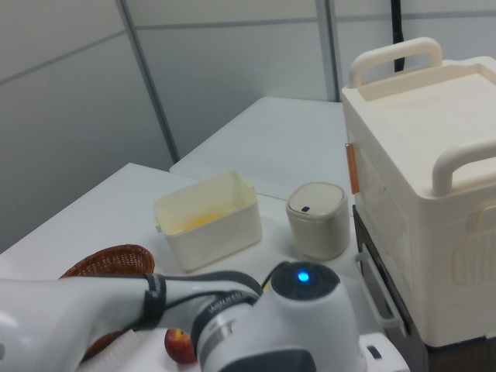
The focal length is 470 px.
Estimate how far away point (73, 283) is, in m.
0.467
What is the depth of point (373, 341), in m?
0.577
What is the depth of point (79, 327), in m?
0.426
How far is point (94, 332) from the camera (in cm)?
46.5
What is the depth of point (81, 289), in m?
0.461
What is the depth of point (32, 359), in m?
0.384
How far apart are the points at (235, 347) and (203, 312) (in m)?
0.079
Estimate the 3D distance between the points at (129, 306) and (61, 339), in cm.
11.8
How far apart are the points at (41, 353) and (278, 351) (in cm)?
21.7
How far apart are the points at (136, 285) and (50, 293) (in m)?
0.113
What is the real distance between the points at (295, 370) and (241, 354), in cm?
5.6
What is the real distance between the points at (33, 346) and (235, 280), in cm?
24.9
